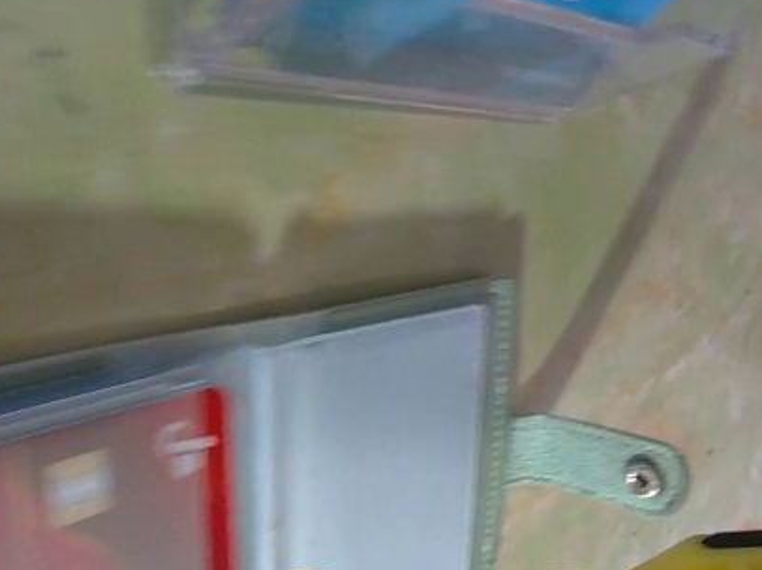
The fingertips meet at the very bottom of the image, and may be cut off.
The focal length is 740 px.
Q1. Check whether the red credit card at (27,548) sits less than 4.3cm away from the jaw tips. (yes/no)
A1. no

